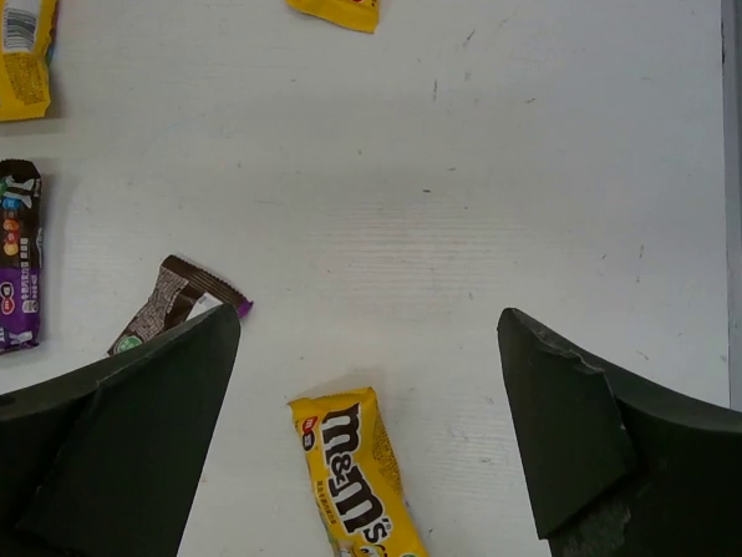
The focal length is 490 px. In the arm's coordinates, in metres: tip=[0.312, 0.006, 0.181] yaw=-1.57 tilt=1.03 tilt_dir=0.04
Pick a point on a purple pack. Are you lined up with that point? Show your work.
Purple pack: pixel (15, 180)
Spot straight below the gripper: (394, 326)
Error right in the picture ≈ -0.247 m
Error up in the picture ≈ 0.094 m
Picture right, in the arm's axes = (cos(yaw), sin(yaw)) = (cos(-1.57), sin(-1.57)) = (0.001, -1.000)
Picture up, in the arm's axes = (-sin(yaw), cos(yaw)) = (1.000, 0.001)
Move = error right · picture right + error up · picture up = -0.247 · (0.001, -1.000) + 0.094 · (1.000, 0.001) = (0.094, 0.247) m
Target = tip + move = (0.312, 0.006) + (0.094, 0.247) = (0.406, 0.253) m
Distance to move = √(0.094² + 0.247²) = 0.264 m
Lined up (within 0.02 m)? 0.264 ≥ 0.02, so no
